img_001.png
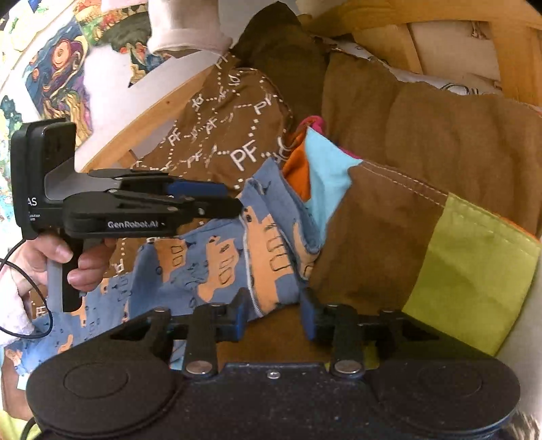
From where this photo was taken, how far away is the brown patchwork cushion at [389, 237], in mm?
107 mm
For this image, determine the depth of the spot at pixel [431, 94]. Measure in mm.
122 mm
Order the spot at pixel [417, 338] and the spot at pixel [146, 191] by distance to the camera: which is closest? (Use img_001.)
the spot at pixel [417, 338]
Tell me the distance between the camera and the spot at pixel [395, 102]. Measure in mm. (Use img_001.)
145 mm
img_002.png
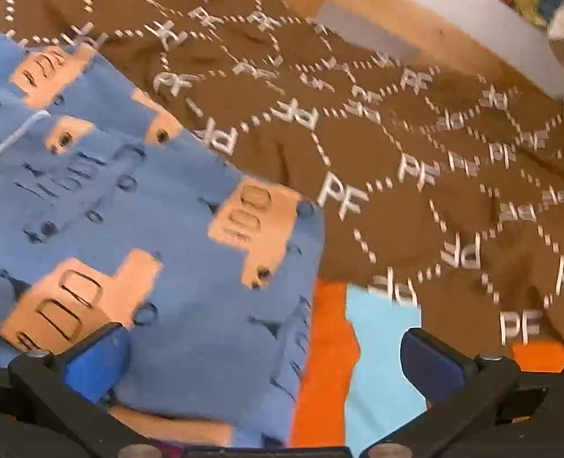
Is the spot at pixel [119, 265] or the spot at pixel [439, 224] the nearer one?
the spot at pixel [119, 265]
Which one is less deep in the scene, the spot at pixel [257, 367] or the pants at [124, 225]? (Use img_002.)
the spot at pixel [257, 367]
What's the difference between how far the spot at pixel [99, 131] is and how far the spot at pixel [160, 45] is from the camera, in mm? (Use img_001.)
303 mm
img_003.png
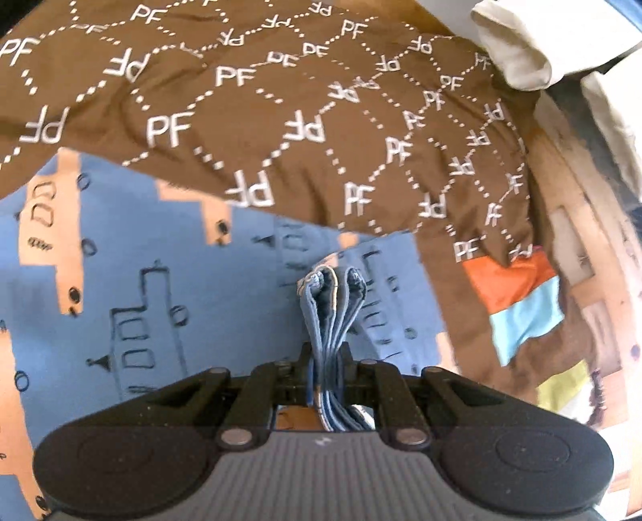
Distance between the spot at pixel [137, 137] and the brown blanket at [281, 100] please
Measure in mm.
110 mm
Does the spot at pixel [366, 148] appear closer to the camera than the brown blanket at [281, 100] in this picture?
no
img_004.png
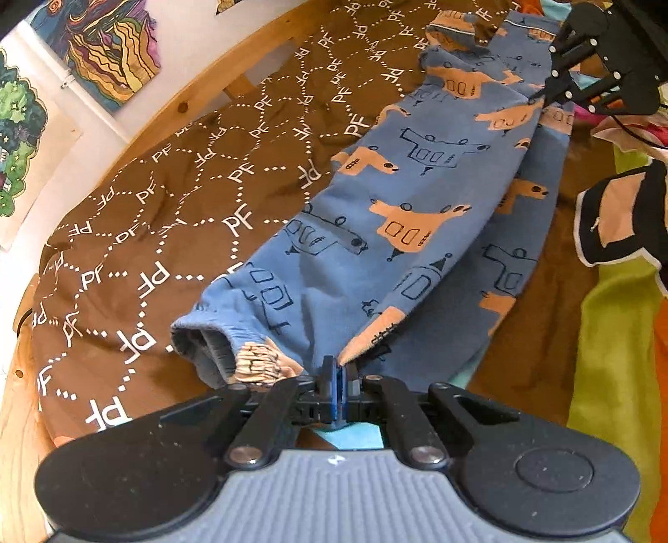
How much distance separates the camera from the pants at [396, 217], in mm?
240 mm
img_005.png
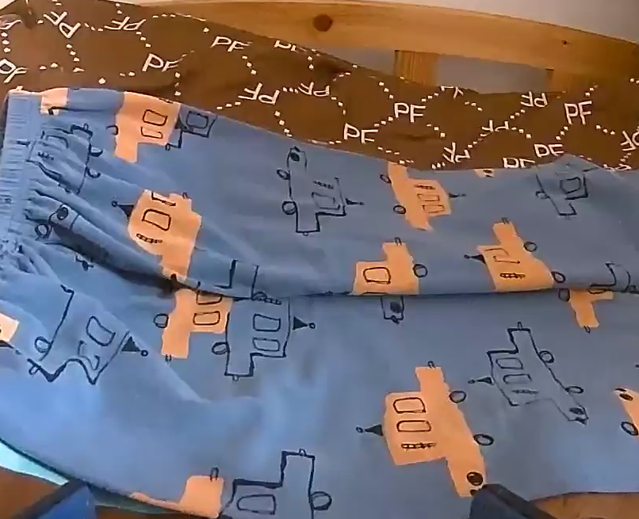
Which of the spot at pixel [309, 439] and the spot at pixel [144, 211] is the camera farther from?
the spot at pixel [144, 211]
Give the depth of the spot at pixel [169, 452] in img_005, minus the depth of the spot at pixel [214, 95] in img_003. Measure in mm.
57 mm
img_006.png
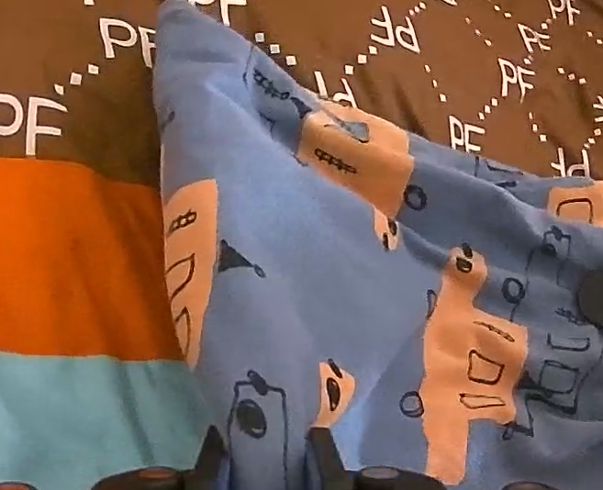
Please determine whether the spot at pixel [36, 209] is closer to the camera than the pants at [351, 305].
no
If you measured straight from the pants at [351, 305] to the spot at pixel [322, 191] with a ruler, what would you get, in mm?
35 mm
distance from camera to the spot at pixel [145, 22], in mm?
285 mm
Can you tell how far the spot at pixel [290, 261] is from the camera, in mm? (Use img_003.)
190 mm
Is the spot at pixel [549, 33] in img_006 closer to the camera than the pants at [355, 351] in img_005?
no
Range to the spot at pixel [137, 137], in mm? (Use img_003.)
153 mm
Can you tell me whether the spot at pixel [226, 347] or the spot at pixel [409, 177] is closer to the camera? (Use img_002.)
the spot at pixel [226, 347]
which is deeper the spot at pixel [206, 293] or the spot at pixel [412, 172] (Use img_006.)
the spot at pixel [412, 172]
